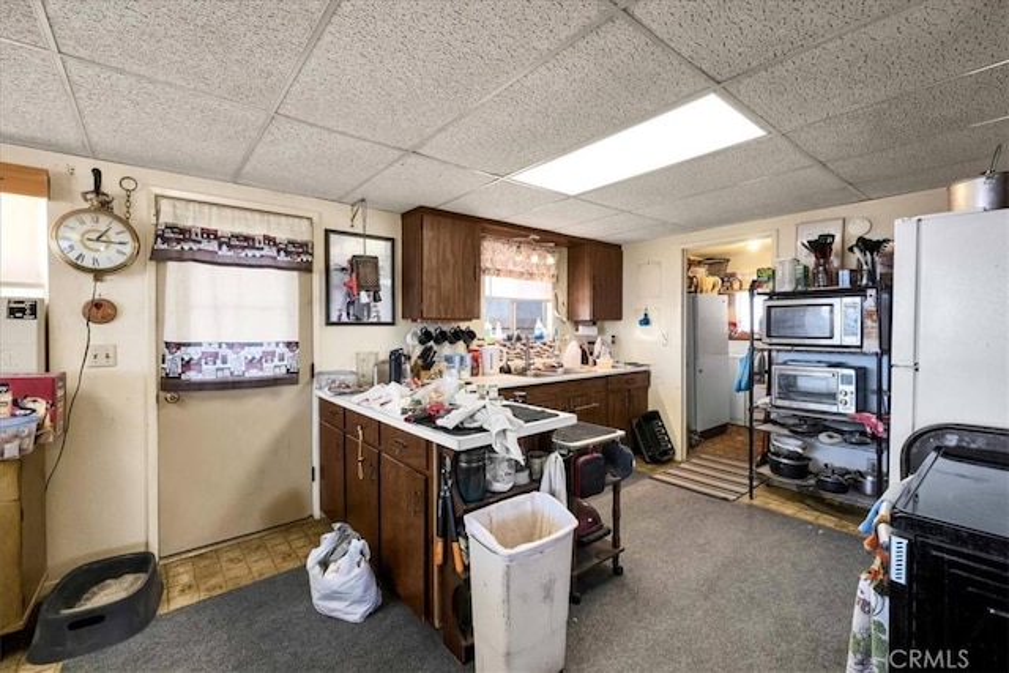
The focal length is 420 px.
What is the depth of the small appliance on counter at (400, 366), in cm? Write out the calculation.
Edge pixels: (401, 348), (396, 383)
Actual size ≈ 25.6 cm
Size in the image = sqrt((401 - 396)^2 + (383 - 348)^2) = 35 px
Depth = focal length * actual size / size in the image = 420 * 25.6 / 35 = 307.2 cm
